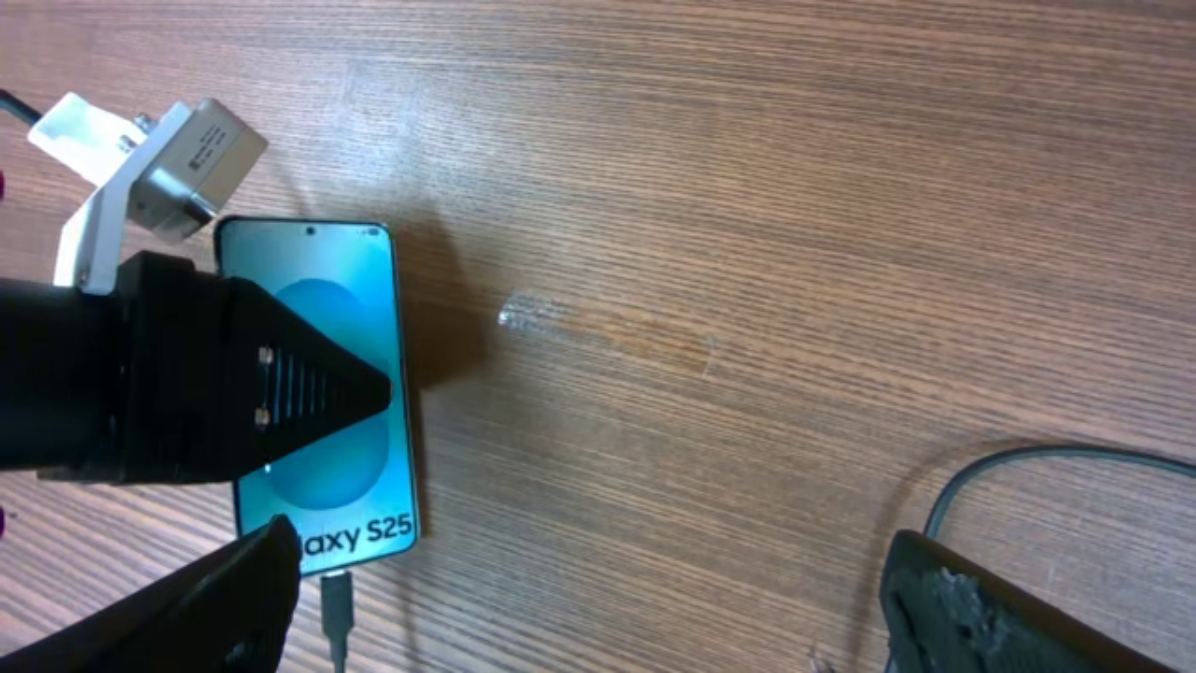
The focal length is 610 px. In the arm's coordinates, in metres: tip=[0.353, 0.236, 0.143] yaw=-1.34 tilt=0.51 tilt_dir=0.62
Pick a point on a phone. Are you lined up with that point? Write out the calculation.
Phone: at (339, 485)
Where the gripper would land: (673, 437)
Offset right in the picture ≈ -0.132 m
Offset up in the picture ≈ -0.021 m
Picture right, in the arm's axes = (cos(yaw), sin(yaw)) = (cos(-1.34), sin(-1.34)) = (0.229, -0.973)
Picture up, in the arm's axes = (-sin(yaw), cos(yaw)) = (0.973, 0.229)
Move = offset right × picture right + offset up × picture up = -0.132 × (0.229, -0.973) + (-0.021) × (0.973, 0.229) = (-0.051, 0.124) m
Target = tip + move = (0.353, 0.236) + (-0.051, 0.124) = (0.302, 0.360) m
Length of the move = √((-0.051)² + 0.124²) = 0.134 m
Lined up (within 0.02 m)? 0.134 ≥ 0.02, so no
